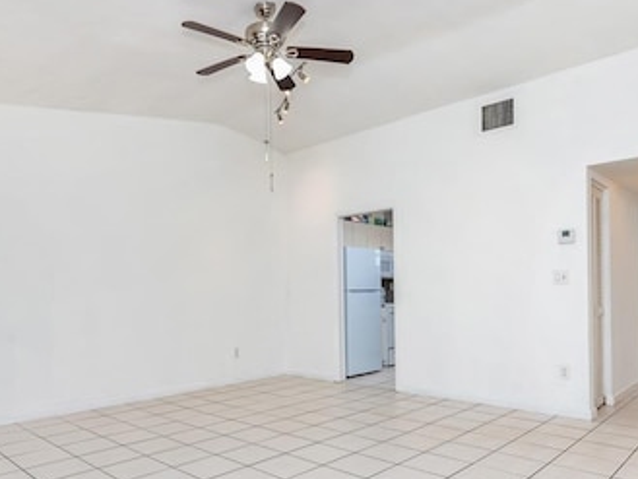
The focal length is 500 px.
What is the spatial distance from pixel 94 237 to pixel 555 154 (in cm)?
435

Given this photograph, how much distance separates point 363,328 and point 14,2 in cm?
496

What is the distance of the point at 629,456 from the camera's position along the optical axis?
3.36 metres

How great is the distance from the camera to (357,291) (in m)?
6.49

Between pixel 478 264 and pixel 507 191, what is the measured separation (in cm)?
72

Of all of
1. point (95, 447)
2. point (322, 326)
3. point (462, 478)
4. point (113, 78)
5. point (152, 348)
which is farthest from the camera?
point (322, 326)

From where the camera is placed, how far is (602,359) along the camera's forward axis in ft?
15.8

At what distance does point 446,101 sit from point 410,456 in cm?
340

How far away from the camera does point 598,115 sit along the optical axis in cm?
434

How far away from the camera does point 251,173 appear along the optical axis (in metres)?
6.43

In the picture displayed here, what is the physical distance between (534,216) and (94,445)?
415 centimetres

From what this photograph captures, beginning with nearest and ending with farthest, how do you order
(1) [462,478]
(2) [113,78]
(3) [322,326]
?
(1) [462,478]
(2) [113,78]
(3) [322,326]

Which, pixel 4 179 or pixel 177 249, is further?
pixel 177 249

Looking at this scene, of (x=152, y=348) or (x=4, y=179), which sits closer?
(x=4, y=179)

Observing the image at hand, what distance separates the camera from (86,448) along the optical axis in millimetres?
3488

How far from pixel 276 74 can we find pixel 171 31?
0.93 meters

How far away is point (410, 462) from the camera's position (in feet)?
10.5

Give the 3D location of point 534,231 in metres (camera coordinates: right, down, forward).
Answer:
(1.89, -0.04, 4.61)

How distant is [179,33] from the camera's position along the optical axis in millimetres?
3726

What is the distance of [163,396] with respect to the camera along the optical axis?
17.1ft

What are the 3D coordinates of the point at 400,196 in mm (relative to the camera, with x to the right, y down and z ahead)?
(856, -425, 5573)

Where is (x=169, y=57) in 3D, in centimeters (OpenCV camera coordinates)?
(-121, -142, 409)
